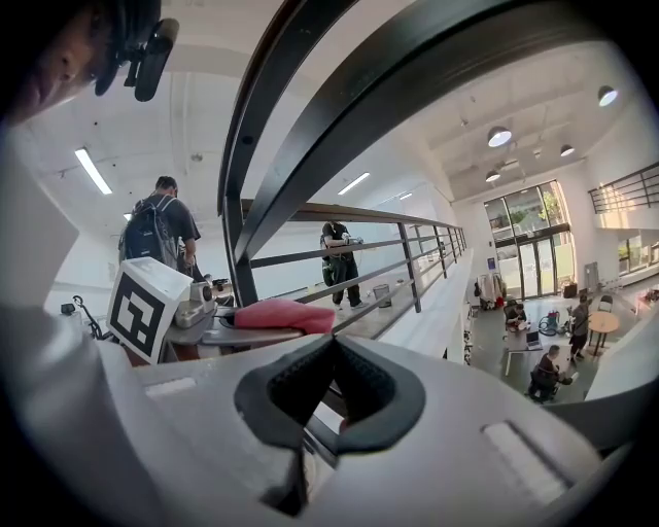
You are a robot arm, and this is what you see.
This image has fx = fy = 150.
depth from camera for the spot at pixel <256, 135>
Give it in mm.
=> The estimated depth of the spot at pixel <256, 135> from the camera is 203 mm.
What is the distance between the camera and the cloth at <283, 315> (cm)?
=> The cloth at <283, 315> lies at roughly 15.5 cm from the camera.
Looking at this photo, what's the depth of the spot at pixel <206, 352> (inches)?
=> In camera coordinates, the spot at pixel <206, 352> has a depth of 4.0 in.
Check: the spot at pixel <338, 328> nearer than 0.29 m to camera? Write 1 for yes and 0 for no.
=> 0
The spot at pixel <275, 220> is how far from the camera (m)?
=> The spot at pixel <275, 220> sits 0.157 m from the camera.
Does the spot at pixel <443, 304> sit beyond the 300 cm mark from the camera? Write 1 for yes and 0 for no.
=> 0
